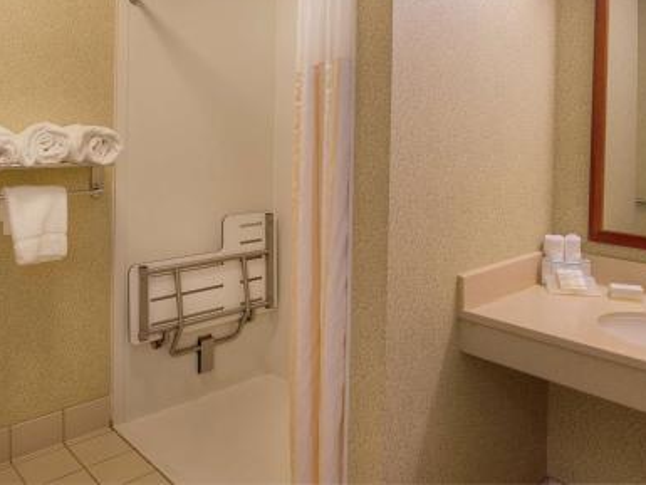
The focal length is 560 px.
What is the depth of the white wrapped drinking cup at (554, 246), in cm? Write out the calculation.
Opposite edges: (553, 234), (553, 261)
Physical span ≈ 9.6 cm
Span in pixels = 261 − 234 = 27 px
Distance = focal length × physical span / span in pixels = 560 × 9.6 / 27 = 199.1 cm
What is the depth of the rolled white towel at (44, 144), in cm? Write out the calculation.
Opposite edges: (18, 144), (70, 144)
Physical span ≈ 17.8 cm
Span in pixels = 70 − 18 = 52 px
Distance = focal length × physical span / span in pixels = 560 × 17.8 / 52 = 191.7 cm
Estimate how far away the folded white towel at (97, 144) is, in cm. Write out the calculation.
Opposite edges: (69, 144), (122, 144)
Physical span ≈ 19.4 cm
Span in pixels = 122 − 69 = 53 px
Distance = focal length × physical span / span in pixels = 560 × 19.4 / 53 = 205.0 cm
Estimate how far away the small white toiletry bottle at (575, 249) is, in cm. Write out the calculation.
Opposite edges: (573, 233), (574, 262)
Physical span ≈ 10.2 cm
Span in pixels = √((574 − 573)² + (262 − 233)²) = 29 px
Distance = focal length × physical span / span in pixels = 560 × 10.2 / 29 = 197.0 cm
